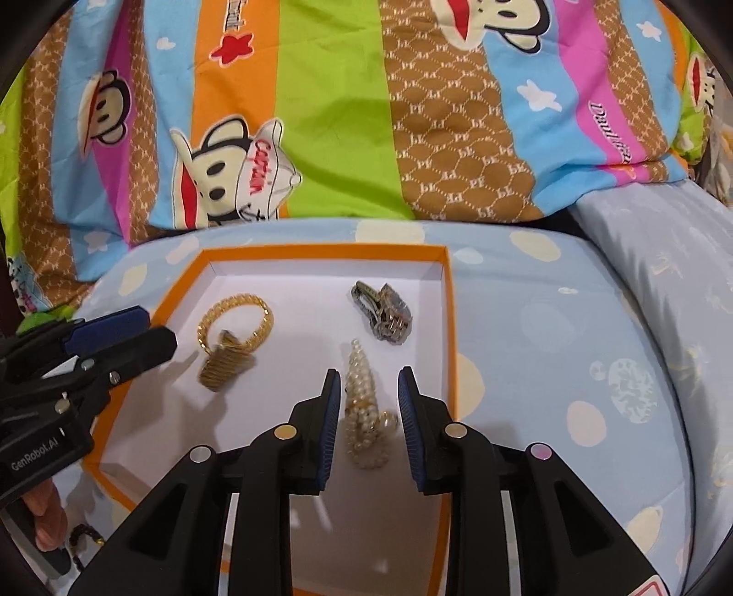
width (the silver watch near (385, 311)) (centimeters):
2.5
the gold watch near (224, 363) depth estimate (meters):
0.157
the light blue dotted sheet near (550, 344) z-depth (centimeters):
15.5
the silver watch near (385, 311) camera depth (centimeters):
17.3
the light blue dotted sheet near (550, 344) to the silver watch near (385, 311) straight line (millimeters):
111
